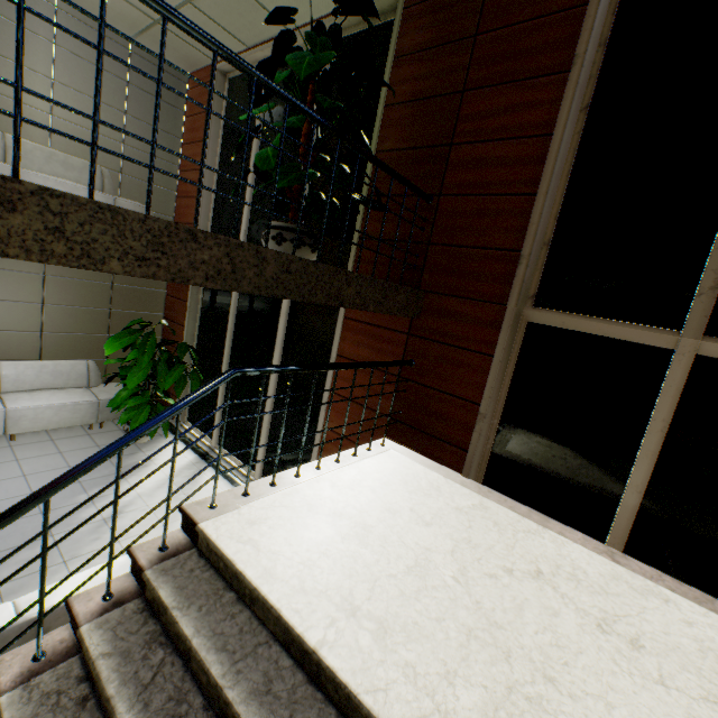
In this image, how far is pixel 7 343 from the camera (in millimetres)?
5973

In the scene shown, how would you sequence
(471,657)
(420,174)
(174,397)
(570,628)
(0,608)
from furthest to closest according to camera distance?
(174,397) → (420,174) → (0,608) → (570,628) → (471,657)

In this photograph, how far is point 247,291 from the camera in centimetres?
222

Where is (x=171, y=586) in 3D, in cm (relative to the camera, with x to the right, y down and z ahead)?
(-104, 125, 198)

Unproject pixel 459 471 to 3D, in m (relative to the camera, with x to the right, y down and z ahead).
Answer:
(1.04, 1.16, 3.71)

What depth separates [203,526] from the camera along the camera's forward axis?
2.23 metres

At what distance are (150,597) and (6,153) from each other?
6.70 metres

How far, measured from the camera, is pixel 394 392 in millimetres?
3900

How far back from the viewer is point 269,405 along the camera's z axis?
19.0 feet

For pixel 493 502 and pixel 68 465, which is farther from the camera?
pixel 68 465

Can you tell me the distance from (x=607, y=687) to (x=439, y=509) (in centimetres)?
138

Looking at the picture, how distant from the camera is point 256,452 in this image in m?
6.12

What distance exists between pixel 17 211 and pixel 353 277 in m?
2.02

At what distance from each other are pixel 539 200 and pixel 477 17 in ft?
6.62

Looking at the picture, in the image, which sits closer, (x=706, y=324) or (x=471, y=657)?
(x=471, y=657)

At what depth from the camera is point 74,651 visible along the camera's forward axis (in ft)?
6.21

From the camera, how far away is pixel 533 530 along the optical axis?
2943 mm

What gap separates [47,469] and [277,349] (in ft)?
12.1

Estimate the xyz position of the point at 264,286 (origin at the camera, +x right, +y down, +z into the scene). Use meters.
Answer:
(-0.61, -0.47, 2.31)

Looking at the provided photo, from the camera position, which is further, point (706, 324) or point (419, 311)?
point (419, 311)

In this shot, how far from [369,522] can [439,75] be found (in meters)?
4.39

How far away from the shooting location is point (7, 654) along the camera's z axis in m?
1.82

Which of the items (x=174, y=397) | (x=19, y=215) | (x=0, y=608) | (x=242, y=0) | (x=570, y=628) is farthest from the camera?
(x=174, y=397)
